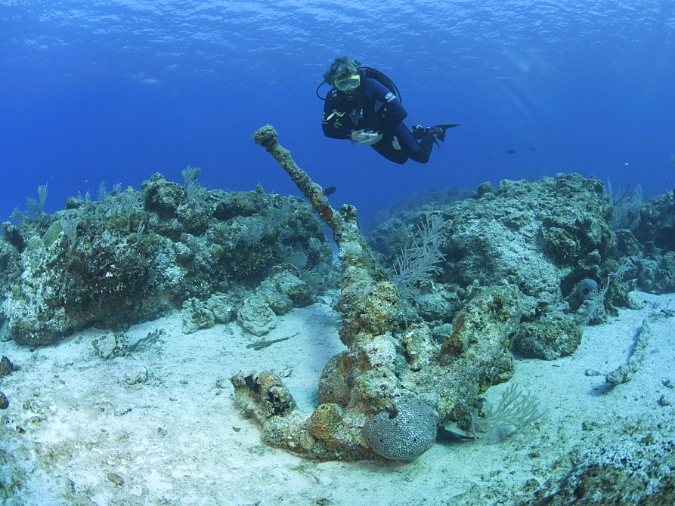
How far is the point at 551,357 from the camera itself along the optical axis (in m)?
4.45

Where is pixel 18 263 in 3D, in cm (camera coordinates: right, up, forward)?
(-477, -17, 571)

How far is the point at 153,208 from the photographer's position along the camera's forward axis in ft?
20.2

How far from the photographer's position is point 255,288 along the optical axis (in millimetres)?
6525

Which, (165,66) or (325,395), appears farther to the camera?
(165,66)

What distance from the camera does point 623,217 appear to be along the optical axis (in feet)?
32.0

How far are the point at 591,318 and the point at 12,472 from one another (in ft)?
21.5

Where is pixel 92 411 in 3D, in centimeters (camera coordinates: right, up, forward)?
(-229, -149, 355)

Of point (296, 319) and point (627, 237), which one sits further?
point (627, 237)

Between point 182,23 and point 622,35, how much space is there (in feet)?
162

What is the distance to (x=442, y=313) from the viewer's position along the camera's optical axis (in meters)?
5.12

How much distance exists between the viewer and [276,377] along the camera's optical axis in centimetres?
362

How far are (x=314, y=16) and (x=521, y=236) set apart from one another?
38.7 metres

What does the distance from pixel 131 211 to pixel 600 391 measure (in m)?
6.45

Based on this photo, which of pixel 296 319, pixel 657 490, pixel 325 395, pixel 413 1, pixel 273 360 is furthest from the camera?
pixel 413 1

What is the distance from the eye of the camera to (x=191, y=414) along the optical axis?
3.64 m

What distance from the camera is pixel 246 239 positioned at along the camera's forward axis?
640cm

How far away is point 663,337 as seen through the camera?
4685 mm

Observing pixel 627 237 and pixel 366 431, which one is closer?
pixel 366 431

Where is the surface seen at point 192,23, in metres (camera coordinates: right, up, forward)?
(-14.21, 22.49, 37.07)

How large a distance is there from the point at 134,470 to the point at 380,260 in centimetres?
518

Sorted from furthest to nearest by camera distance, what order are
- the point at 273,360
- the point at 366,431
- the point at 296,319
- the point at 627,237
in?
the point at 627,237, the point at 296,319, the point at 273,360, the point at 366,431

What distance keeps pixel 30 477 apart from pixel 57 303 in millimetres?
3000
